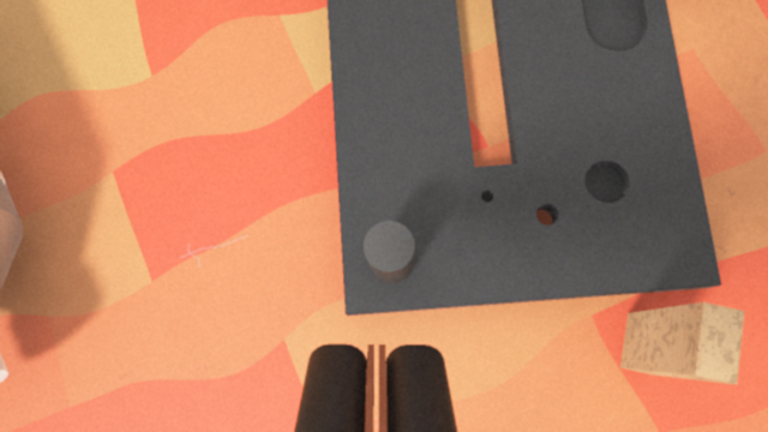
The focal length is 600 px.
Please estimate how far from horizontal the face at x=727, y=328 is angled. 0 deg
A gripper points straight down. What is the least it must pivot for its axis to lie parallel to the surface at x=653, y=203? 90 deg
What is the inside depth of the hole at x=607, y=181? 0.6 cm
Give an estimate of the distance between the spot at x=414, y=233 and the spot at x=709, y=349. 9.5 cm
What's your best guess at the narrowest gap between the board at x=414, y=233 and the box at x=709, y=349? 0.7 cm
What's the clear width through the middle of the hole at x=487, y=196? 0.4 cm
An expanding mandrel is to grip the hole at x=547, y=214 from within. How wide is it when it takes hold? 0.8 cm
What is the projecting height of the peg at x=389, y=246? 3.4 cm
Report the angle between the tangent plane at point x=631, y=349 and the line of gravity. 0 deg
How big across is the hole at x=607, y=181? 1.5 cm
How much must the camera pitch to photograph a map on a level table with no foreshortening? 13 deg
